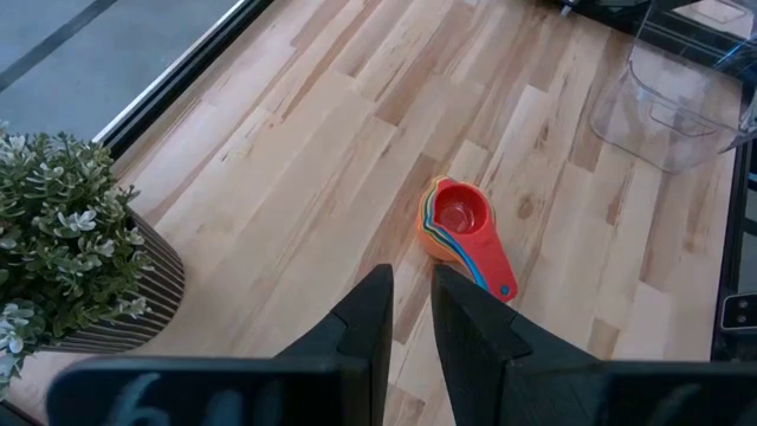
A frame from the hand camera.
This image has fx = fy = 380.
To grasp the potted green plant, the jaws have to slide left.
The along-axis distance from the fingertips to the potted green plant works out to 12.8 cm.
